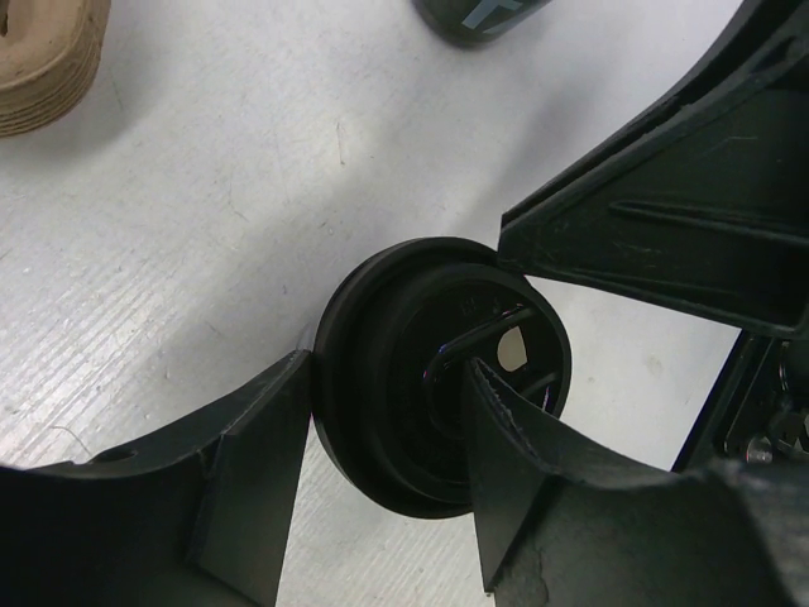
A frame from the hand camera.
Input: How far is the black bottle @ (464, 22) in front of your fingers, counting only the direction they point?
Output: 19.4 cm.
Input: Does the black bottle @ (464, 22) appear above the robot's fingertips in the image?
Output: Yes.
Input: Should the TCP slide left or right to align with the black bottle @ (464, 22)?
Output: Right.
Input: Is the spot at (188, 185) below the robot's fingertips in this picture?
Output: No.
